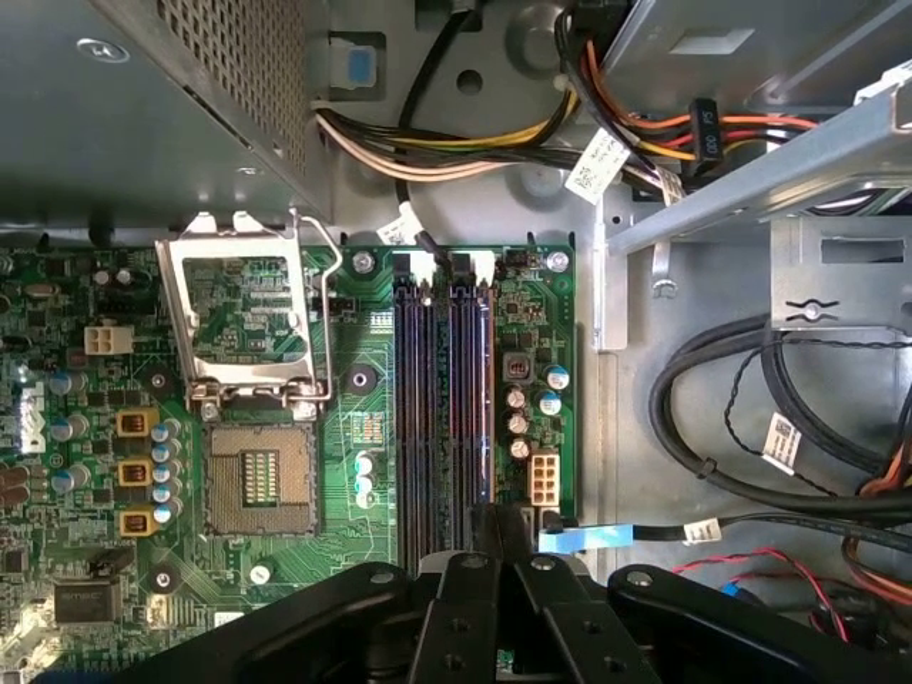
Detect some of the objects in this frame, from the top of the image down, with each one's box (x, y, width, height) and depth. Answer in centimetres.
1. black cable: [395, 10, 78, 256]; 21.6 cm
2. multicolored wire bundle: [315, 11, 502, 183]; 20.4 cm
3. blue tape: [348, 46, 28, 41]; 21.7 cm
4. black cable: [808, 188, 78, 29]; 17.6 cm
5. silver metal bracket: [591, 201, 37, 151]; 21.7 cm
6. metal CPU socket bracket: [155, 211, 187, 211]; 20.6 cm
7. silver metal bracket: [771, 217, 141, 118]; 17.1 cm
8. silver metal bracket: [651, 241, 27, 58]; 18.5 cm
9. green motherboard: [0, 245, 577, 436]; 20.4 cm
10. black cable: [648, 332, 264, 187]; 22.2 cm
11. black cable: [634, 513, 278, 40]; 18.5 cm
12. blue tape: [539, 524, 95, 30]; 19.5 cm

